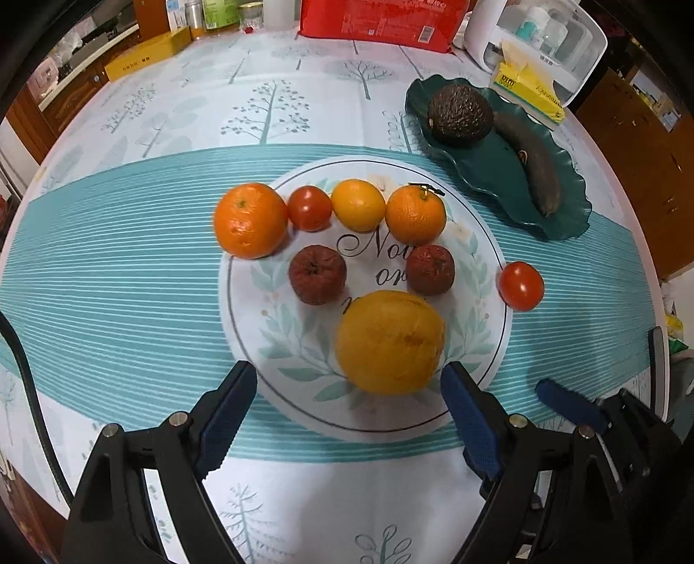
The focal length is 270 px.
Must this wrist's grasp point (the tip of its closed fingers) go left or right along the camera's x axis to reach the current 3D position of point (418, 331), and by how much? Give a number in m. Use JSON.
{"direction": "right", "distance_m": 0.029}

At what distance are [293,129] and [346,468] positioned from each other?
0.845ft

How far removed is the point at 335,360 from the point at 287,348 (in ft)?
0.09

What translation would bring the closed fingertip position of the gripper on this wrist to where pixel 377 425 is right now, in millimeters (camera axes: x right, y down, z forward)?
(18, 39, 6)

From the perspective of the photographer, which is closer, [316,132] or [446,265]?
[446,265]

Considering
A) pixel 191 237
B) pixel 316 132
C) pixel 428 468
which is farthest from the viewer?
pixel 316 132

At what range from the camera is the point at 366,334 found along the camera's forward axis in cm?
10.7

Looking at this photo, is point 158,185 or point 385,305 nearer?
point 385,305

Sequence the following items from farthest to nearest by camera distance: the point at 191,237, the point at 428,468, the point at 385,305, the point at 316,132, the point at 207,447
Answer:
the point at 316,132 > the point at 191,237 > the point at 428,468 > the point at 385,305 > the point at 207,447

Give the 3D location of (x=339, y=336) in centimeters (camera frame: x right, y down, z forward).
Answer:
(-0.3, 1.9, 11.7)

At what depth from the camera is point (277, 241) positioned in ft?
0.48

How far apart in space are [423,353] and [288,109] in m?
0.24

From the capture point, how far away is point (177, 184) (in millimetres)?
171

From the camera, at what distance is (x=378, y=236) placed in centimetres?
17.3

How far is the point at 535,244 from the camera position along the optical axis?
192 millimetres

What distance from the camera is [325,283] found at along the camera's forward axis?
0.13 m

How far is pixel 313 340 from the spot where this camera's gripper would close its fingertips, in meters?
0.03

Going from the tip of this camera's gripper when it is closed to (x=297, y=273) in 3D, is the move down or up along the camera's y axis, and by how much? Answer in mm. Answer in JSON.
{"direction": "up", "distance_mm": 45}

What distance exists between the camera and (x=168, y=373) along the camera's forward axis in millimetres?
130

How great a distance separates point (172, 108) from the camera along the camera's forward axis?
0.670 feet

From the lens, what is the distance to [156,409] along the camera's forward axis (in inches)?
4.79

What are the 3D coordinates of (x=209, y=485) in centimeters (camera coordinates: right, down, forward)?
(-8.1, 11.4, 11.2)

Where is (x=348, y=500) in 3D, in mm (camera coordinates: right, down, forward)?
(2, 119, 120)

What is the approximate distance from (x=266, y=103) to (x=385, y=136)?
0.414ft

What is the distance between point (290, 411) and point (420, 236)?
127mm

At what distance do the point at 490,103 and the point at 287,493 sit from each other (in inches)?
17.46
